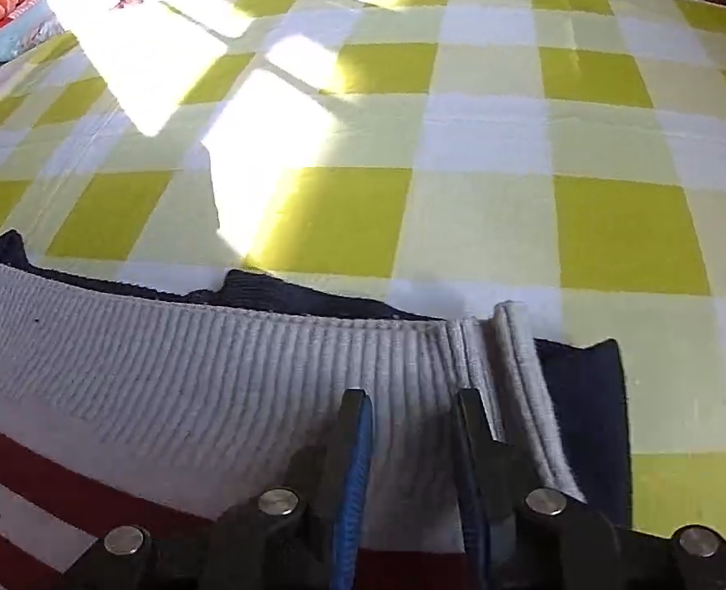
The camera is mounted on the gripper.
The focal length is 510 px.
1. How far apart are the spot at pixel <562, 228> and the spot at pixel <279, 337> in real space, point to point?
10.5 cm
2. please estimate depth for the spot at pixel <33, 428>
14.4 cm
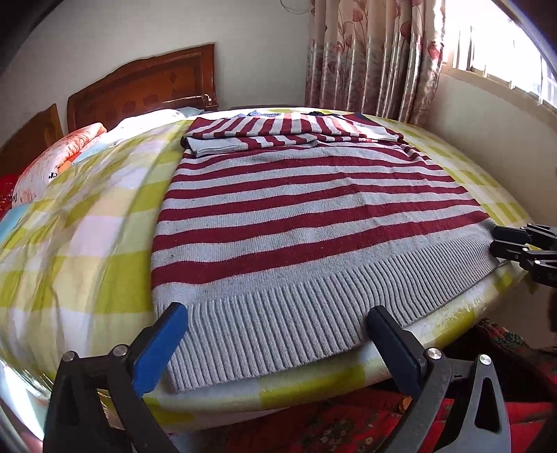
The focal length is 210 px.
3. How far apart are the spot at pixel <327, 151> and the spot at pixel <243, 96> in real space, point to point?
167.6 cm
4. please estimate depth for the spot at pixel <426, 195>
20.7 cm
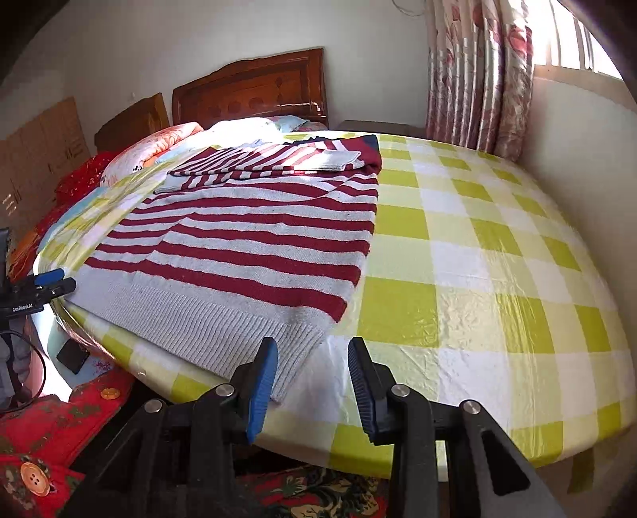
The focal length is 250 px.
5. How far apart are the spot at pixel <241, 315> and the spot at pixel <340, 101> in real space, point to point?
186.1 cm
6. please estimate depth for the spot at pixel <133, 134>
187.8 cm
